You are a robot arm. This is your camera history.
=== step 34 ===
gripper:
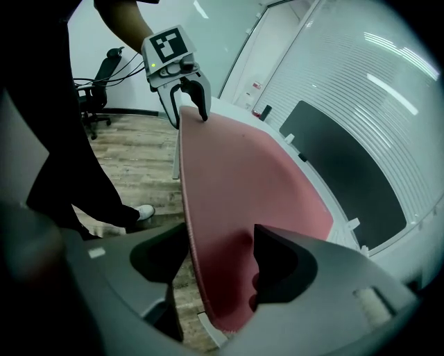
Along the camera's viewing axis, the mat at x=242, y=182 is 131 millimetres out.
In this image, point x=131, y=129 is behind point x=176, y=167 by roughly 221 millimetres.
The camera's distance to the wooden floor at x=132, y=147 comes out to 1051 millimetres.
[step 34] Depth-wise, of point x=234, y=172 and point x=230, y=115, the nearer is point x=234, y=172.
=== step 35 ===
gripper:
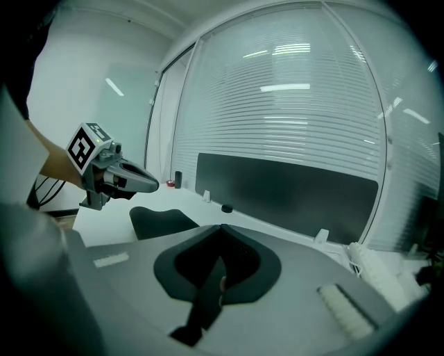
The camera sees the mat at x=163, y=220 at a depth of 321 millimetres.
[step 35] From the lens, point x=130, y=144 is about 1253 millimetres away.
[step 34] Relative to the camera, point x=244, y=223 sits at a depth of 103 millimetres.
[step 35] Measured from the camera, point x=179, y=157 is 773 millimetres away.
